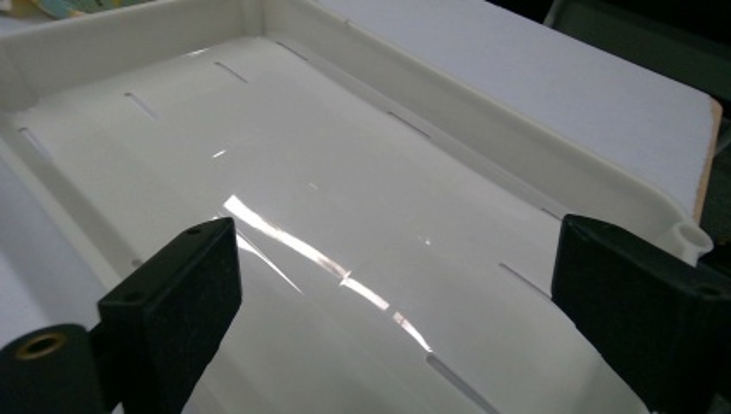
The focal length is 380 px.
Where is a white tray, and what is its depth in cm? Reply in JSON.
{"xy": [197, 109], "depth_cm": 23.3}
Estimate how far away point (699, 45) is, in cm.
124.6
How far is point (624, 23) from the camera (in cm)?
134.9
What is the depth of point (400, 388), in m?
0.15
